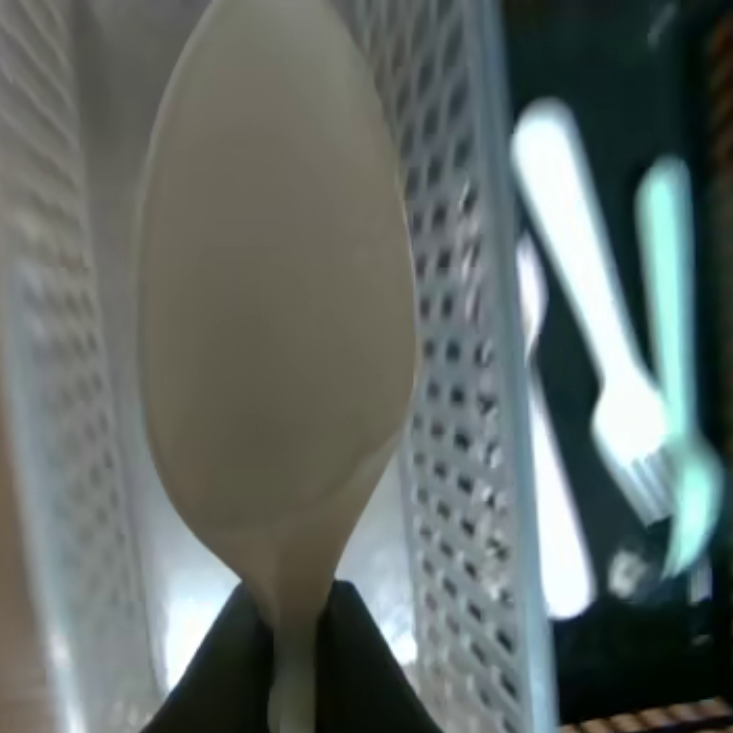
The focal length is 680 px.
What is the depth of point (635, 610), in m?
0.268
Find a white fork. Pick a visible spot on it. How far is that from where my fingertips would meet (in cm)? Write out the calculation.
Where the fingertips would meet: at (278, 617), depth ≈ 9.5 cm
White fork: at (629, 429), depth ≈ 25.9 cm
Forward = object depth - fingertip depth = 25.9 - 9.5 = 16.4 cm
Right of the fingertips ≈ 13.3 cm
Down from the fingertips ≈ -1.4 cm
Total distance = √(forward² + right² + down²) = √(16.4² + 13.3² + (-1.4)²) = 21.2 cm
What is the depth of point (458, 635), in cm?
22.6
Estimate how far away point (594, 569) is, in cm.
26.6
